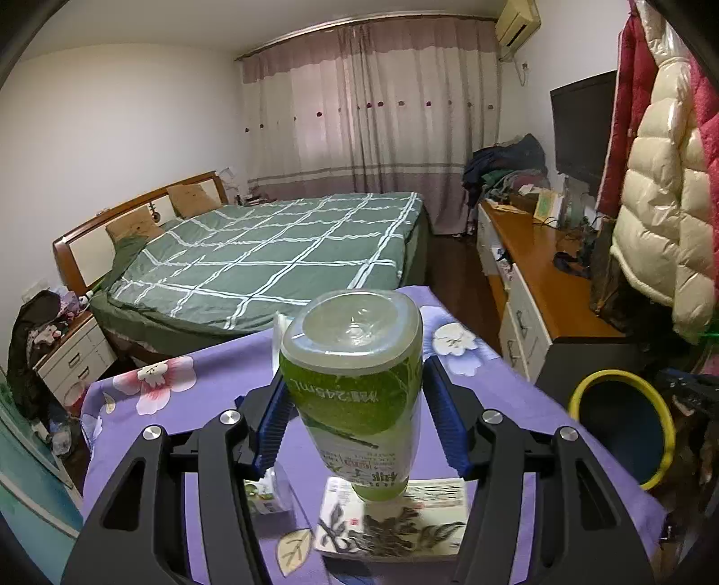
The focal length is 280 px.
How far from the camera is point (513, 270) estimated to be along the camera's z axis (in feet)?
3.246

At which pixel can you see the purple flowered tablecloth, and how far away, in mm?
(188,387), 337 mm

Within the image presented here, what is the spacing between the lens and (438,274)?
2.146 m

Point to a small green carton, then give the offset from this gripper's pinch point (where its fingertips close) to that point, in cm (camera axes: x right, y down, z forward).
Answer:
(269, 495), offset (-7.0, 12.4, 4.1)

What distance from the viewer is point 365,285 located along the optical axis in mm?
847

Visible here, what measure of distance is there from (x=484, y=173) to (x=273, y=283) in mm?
1842

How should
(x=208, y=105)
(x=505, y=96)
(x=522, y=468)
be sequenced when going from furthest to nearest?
(x=208, y=105)
(x=505, y=96)
(x=522, y=468)

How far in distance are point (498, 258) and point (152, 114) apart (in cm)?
301.7

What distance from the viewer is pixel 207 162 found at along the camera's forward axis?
2.380m

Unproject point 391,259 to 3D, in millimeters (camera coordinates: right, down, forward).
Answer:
(125, -136, 996)

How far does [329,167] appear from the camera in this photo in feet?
9.202

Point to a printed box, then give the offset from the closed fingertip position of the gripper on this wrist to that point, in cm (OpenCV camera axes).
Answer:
(395, 518), offset (3.0, 13.5, 3.1)

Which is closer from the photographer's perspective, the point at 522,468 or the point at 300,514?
the point at 522,468

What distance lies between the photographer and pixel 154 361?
1067 millimetres

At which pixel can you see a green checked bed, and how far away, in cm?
(269, 252), 127.9 cm

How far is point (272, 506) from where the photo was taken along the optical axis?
17.4 centimetres

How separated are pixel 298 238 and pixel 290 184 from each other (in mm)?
1945

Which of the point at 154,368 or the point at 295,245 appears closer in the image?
the point at 154,368

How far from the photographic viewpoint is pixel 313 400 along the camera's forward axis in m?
0.096

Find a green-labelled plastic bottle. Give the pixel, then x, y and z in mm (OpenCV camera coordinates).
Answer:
(354,387), at (-1, 30, 88)

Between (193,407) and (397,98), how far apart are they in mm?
2970

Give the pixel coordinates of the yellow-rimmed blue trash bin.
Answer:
[624,432]

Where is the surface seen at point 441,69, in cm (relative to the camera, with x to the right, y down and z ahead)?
(84.1, -226.1, 197.1)
